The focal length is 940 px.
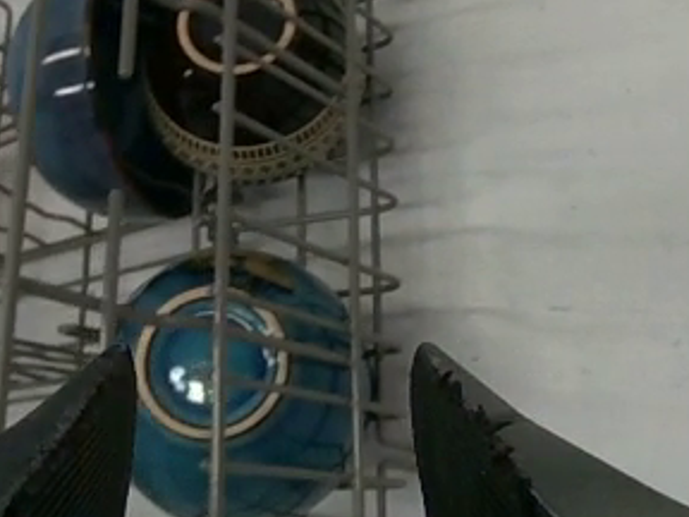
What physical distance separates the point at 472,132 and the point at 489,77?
29mm

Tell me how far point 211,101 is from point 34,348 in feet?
0.892

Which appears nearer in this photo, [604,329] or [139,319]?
[139,319]

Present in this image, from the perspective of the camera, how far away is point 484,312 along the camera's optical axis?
0.441 meters

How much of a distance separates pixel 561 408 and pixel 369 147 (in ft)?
0.525

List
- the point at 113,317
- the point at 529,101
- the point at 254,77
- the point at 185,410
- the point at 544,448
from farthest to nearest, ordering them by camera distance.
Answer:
the point at 529,101 → the point at 254,77 → the point at 185,410 → the point at 113,317 → the point at 544,448

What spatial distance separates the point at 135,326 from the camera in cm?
36.5

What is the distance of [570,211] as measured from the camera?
1.402 feet

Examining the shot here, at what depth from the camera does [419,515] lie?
42.5 cm

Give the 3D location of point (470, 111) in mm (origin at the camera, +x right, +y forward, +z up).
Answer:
(61, 468, 73)

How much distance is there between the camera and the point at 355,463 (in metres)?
0.385

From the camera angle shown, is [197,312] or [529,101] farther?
[529,101]

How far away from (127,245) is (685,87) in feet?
1.093

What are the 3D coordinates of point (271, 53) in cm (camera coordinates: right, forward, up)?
(-3.0, 37.4, 8.2)

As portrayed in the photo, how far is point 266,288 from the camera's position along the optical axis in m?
0.369

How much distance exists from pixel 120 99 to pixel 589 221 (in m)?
0.214

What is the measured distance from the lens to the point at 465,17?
1.578 ft

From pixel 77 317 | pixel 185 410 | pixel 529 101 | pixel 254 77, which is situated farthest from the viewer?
pixel 77 317

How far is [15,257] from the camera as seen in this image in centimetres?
26.4

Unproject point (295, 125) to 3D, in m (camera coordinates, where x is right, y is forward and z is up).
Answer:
(-0.022, 0.421, 0.060)

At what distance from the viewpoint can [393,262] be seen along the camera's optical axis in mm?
475

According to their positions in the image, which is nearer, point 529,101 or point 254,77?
point 254,77

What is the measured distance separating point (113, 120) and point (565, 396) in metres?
0.230
